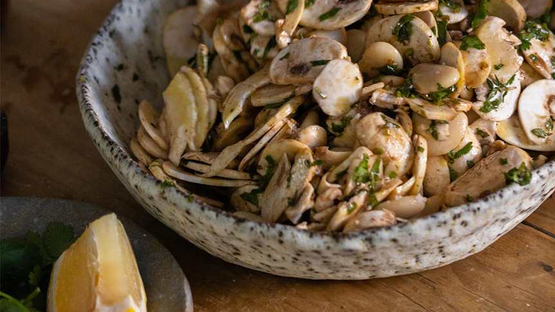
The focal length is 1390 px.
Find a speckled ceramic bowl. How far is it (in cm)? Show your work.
Pixel: (279, 244)
Edges: (77, 86), (528, 213)
Size in pixels = √((528 - 77)² + (213 - 86)²) = 469 px
Actual size ≈ 23.9 cm
Depth = focal length × actual size / size in pixels = 1390 × 23.9 / 469 = 70.8 cm
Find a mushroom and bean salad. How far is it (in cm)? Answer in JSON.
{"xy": [365, 80], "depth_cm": 75.5}
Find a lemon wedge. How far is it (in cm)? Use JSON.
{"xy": [97, 290], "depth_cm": 67.3}
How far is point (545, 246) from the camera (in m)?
0.786
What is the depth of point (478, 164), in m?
0.720
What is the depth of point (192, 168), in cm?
74.6
